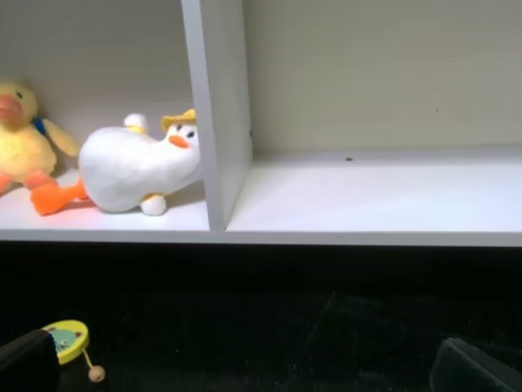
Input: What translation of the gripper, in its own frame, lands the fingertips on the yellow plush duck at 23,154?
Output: Left 24.3 cm, then down 6.4 cm, then forward 32.5 cm.
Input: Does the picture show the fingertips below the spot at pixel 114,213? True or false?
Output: True.
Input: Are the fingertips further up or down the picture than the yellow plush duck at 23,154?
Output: Down.
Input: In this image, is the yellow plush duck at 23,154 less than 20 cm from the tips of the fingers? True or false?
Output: False.
